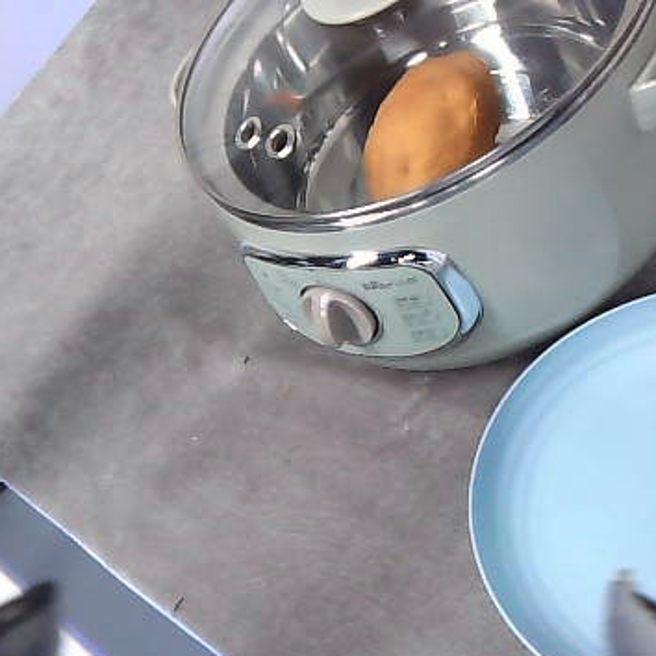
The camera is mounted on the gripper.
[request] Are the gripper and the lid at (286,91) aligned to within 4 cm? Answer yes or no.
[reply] No
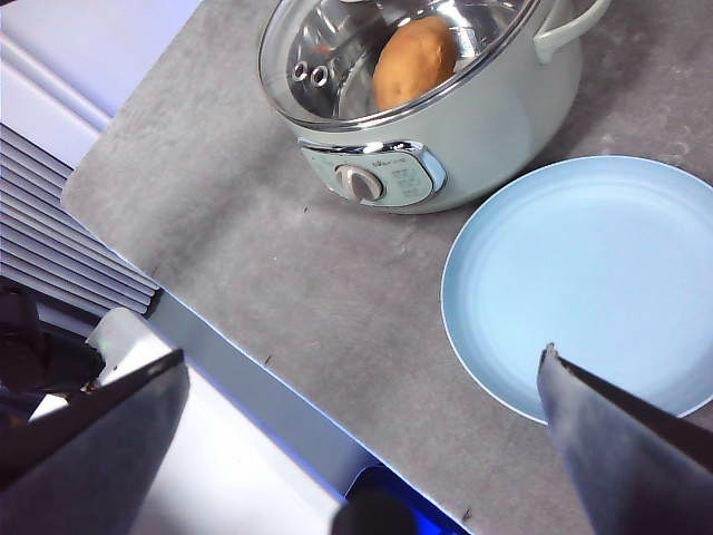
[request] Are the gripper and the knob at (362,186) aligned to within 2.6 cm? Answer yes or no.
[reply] Yes
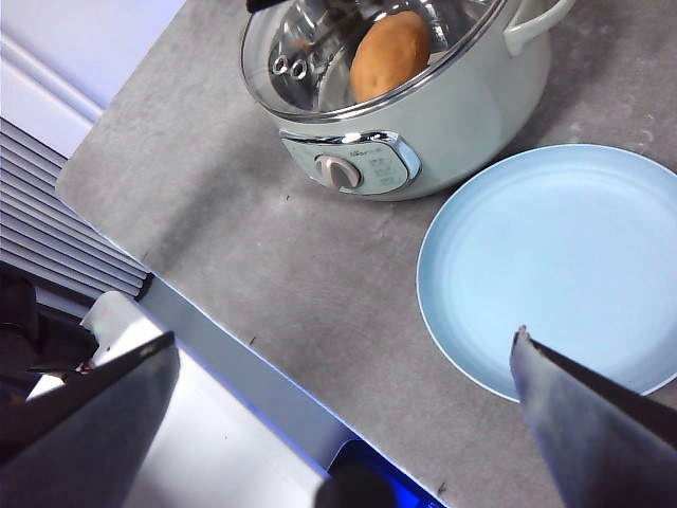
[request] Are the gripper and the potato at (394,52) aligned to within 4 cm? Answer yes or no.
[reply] No
